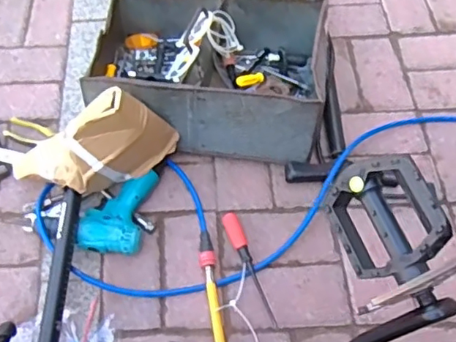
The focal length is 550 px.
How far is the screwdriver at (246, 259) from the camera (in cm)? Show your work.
Edges: (226, 212), (276, 328)
Actual size parallel to the image plane: about 21.2 cm
Apparent size = sqrt((276 - 226)^2 + (328 - 212)^2) = 126 px
Depth = focal length * actual size / apparent size = 550 * 21.2 / 126 = 92.5 cm
